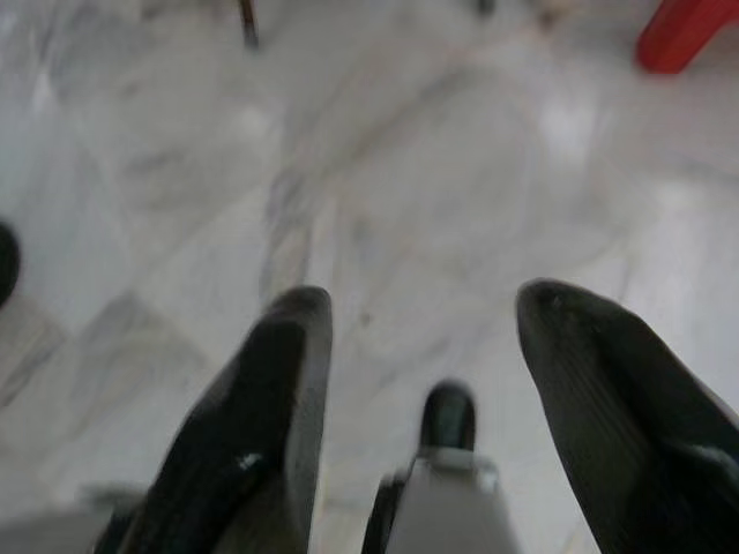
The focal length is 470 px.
in the picture how much farther away point (298,29) is than point (665,368) I'd say 794 mm.
What's the camera depth reading for point (144,298)? Looks like 820 mm.
Depth to point (366,247), please. About 744 mm.
Tell me the distance between the camera and point (420,23). It's 834 mm away.
Please tell me the depth of point (49,219) as seen from the camera. Estimated at 891 mm.
I want to know how far point (215,61) is from the camera. Somewhere near 870 mm.
